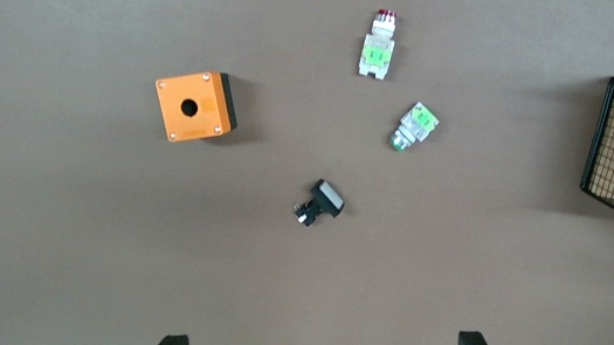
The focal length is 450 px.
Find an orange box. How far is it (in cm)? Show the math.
Position in the image: (194, 99)
Opposite edges: (161, 112), (232, 100)
Size in the image = √((232 - 161)² + (112 - 100)²) = 72 px
Actual size ≈ 8.8 cm
Depth = focal length · actual size / size in the image = 450 · 8.8 / 72 = 55.0 cm
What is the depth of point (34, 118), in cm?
63.2
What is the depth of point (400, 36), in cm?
58.9
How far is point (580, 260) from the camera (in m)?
0.648
